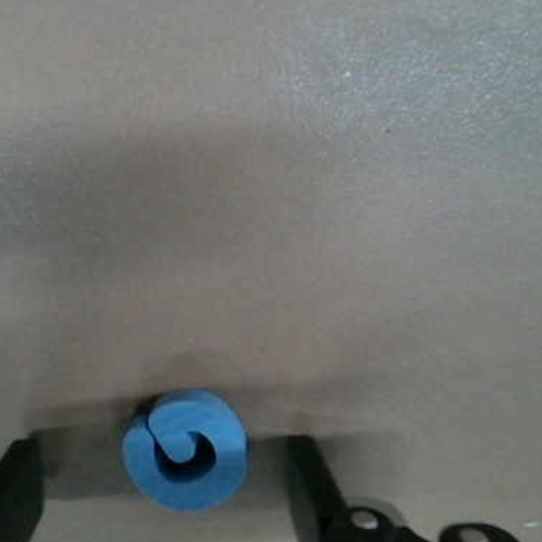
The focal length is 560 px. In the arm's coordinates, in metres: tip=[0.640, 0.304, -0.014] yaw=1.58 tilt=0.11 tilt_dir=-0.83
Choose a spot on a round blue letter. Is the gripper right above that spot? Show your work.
Round blue letter: at (183, 448)
Where the gripper would land: (162, 458)
Error right in the picture ≈ 0.008 m
Error up in the picture ≈ 0.013 m
Picture right, in the arm's axes = (cos(yaw), sin(yaw)) = (cos(1.58), sin(1.58)) = (-0.009, 1.000)
Picture up, in the arm's axes = (-sin(yaw), cos(yaw)) = (-1.000, -0.009)
Move = error right × picture right + error up × picture up = 0.008 × (-0.009, 1.000) + 0.013 × (-1.000, -0.009) = (-0.013, 0.008) m
Target = tip + move = (0.640, 0.304) + (-0.013, 0.008) = (0.627, 0.312) m
Distance to move = √((-0.013)² + 0.008²) = 0.015 m
Lined up (within 0.02 m)? 0.015 < 0.02, so yes
